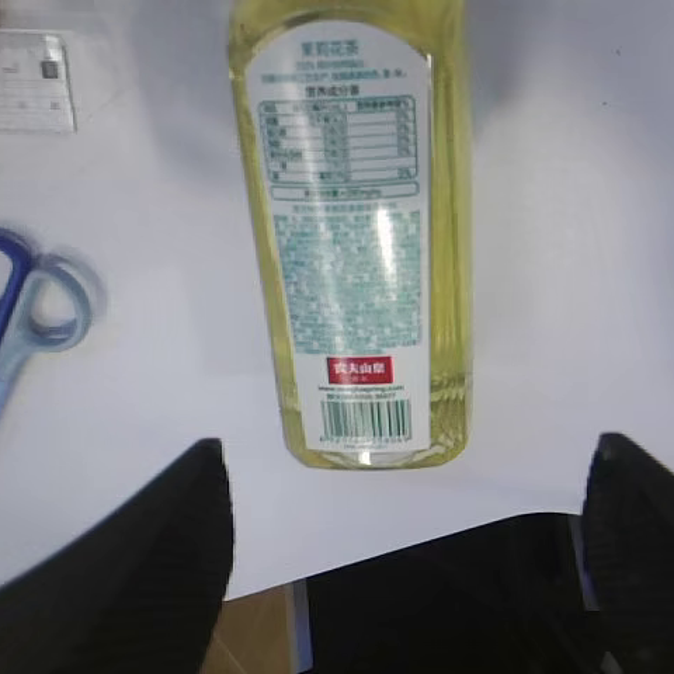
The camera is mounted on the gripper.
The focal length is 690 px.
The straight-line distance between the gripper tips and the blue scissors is 20.3 cm.
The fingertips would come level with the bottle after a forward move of 6.9 cm.
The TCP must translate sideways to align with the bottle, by 1.2 cm left.
